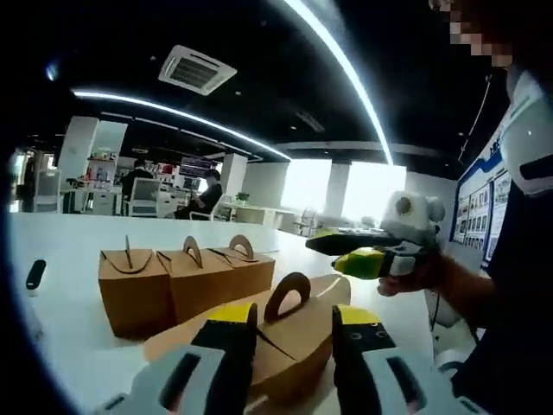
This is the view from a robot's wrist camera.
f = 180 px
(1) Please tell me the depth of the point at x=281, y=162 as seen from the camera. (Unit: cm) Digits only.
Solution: 550
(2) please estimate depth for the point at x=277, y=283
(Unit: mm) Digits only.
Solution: 422
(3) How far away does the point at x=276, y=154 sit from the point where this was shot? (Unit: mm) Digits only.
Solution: 5362
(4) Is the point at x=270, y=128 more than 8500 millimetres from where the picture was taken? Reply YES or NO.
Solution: NO
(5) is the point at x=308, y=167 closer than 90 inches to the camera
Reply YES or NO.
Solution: NO
